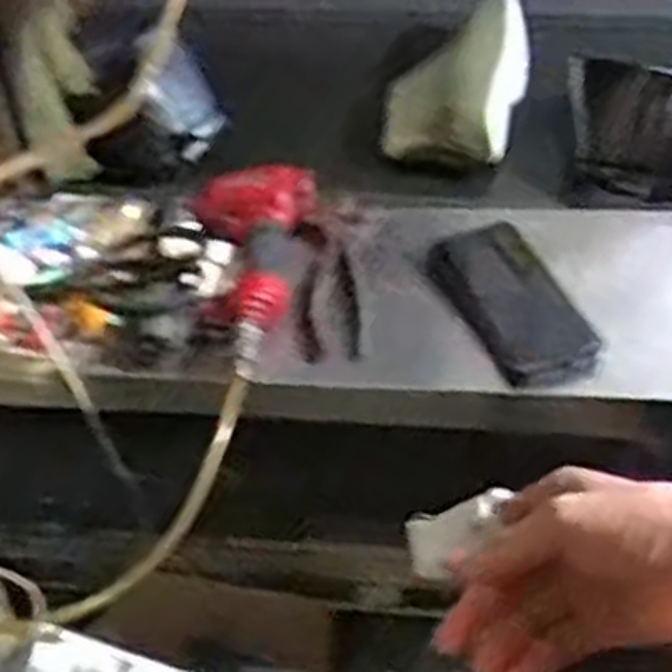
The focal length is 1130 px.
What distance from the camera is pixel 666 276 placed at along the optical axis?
0.98 meters

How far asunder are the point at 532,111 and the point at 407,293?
319 mm

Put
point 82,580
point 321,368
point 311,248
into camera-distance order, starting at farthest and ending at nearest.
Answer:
point 82,580 → point 311,248 → point 321,368

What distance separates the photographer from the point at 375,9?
1342 mm

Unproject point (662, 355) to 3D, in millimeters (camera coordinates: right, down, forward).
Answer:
(266, 15, 921)

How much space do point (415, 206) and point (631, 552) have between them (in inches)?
23.49

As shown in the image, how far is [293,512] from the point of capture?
1.43 m

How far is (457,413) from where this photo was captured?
3.057 ft

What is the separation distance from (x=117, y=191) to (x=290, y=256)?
21.5 centimetres

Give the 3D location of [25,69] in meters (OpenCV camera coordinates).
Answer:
(-0.290, -0.250, 1.054)

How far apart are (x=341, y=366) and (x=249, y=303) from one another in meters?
0.09

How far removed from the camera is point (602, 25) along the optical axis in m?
1.31

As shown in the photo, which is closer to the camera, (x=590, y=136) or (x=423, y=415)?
(x=423, y=415)

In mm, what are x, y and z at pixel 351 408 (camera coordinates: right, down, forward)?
(13, 60, 945)

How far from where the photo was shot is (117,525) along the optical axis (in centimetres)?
160.0

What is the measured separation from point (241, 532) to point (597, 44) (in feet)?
2.41

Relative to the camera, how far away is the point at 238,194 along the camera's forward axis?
1.03 metres

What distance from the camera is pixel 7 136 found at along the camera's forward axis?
3.461 feet

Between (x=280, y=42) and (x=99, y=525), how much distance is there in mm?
718

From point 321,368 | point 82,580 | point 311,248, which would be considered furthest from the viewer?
point 82,580

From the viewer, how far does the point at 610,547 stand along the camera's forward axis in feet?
1.76

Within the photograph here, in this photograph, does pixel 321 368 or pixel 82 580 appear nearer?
pixel 321 368
